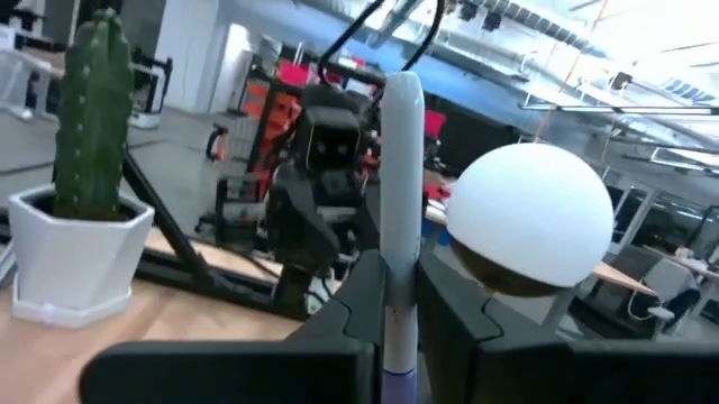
Operator: camera to the pen at (398, 213) distance pls
Robot: The distance from the camera to the pen at (398, 213) comes out to 0.09m.
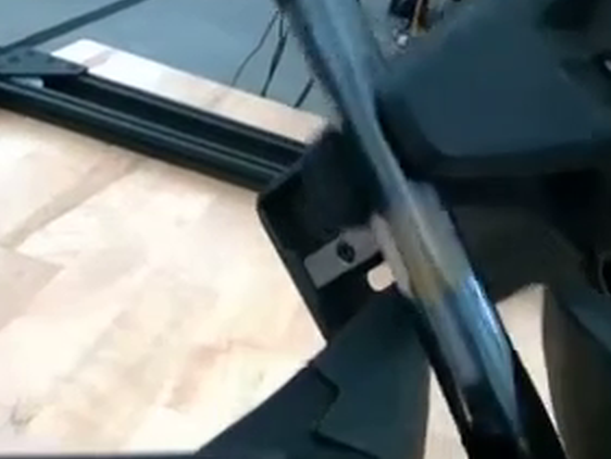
Operator: camera to the dark pen at (368, 103) distance pls
Robot: The distance from the camera to the dark pen at (368, 103) comes out to 0.09m.
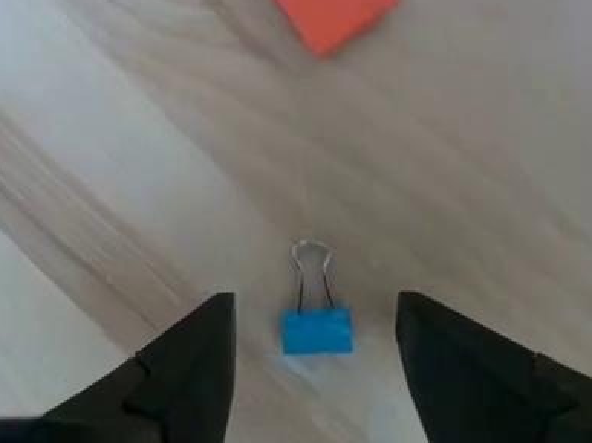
Operator: camera to the small blue binder clip at (318, 329) distance pls
Robot: The distance from the camera to the small blue binder clip at (318, 329) comes out to 0.11m.
